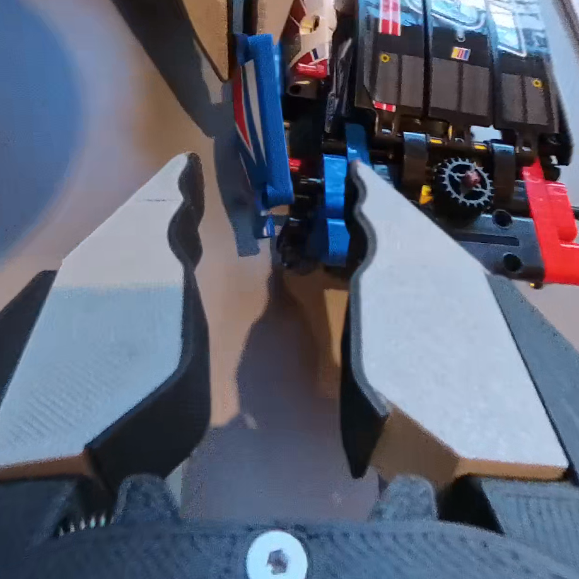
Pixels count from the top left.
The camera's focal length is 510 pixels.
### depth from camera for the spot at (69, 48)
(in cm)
Roughly 20.9 centimetres.

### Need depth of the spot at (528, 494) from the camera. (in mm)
Roughly 65 millimetres.

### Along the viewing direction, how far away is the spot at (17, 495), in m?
Roughly 0.063 metres.

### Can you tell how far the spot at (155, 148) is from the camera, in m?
Roughly 0.204 metres.

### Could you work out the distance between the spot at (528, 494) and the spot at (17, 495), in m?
Roughly 0.060 metres.

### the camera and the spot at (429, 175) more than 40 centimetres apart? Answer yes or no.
No.

